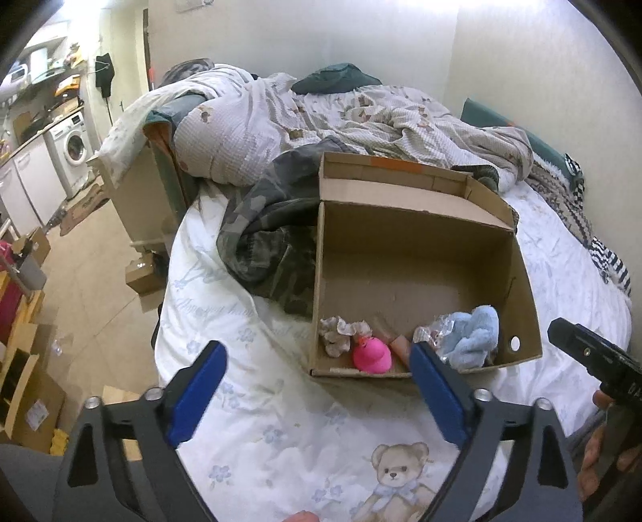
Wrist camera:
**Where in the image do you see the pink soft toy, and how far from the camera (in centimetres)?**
column 372, row 354, 26.0 cm

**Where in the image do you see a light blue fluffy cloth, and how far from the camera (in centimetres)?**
column 474, row 335, 20.8 cm

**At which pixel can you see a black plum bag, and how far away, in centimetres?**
not in the image

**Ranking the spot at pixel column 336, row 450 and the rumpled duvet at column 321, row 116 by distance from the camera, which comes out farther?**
rumpled duvet at column 321, row 116

